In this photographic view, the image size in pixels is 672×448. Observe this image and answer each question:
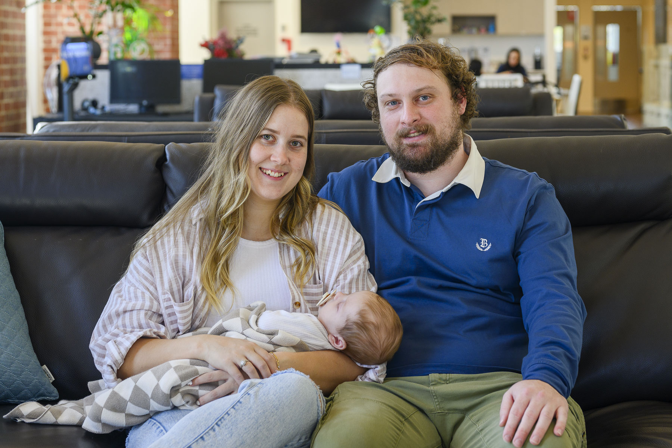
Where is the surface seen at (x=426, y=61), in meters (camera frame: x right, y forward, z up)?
(0.24, 1.63, 0.43)

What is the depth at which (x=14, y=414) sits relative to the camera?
145 centimetres

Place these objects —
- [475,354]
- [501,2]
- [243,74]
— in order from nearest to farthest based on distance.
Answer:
[475,354]
[243,74]
[501,2]

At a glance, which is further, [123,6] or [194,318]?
[123,6]

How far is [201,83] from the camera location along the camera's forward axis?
5.91 meters

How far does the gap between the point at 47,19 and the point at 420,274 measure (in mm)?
6965

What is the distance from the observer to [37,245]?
1751 mm

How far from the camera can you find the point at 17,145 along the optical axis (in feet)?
5.86

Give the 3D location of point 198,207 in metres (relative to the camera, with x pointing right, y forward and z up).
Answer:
(-0.35, 1.60, 0.04)

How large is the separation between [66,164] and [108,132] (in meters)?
0.41

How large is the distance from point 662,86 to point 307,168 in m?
11.3

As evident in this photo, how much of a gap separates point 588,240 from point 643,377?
0.39m

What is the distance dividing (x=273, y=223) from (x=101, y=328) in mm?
488

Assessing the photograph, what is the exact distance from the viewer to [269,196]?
154 cm

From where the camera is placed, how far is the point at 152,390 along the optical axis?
131 cm

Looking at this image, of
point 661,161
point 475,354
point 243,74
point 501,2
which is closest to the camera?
point 475,354

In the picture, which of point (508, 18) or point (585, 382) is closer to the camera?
point (585, 382)

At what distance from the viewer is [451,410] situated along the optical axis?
1393 mm

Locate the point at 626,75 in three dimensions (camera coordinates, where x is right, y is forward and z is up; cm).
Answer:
(725, 1545, 371)

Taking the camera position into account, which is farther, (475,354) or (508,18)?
(508,18)

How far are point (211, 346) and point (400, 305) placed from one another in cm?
48

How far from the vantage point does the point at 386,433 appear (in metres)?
1.28

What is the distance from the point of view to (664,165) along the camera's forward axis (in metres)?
1.75
